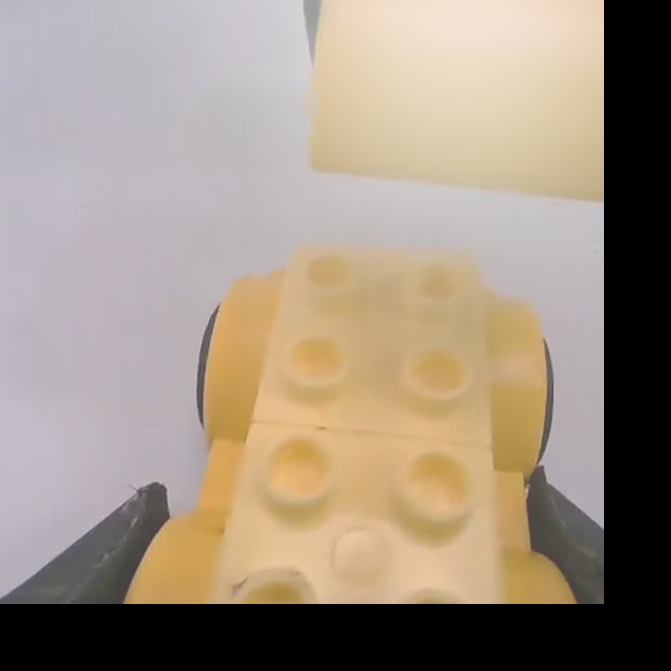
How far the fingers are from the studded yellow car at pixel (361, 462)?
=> The studded yellow car at pixel (361, 462) is 3.3 centimetres away.
